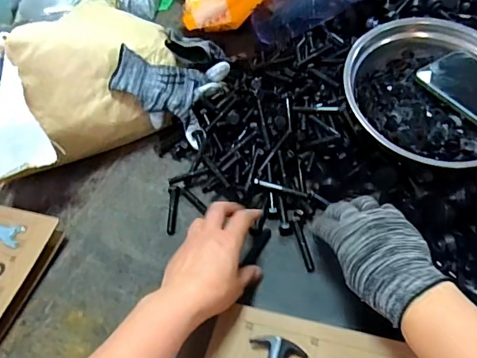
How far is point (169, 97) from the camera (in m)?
0.594
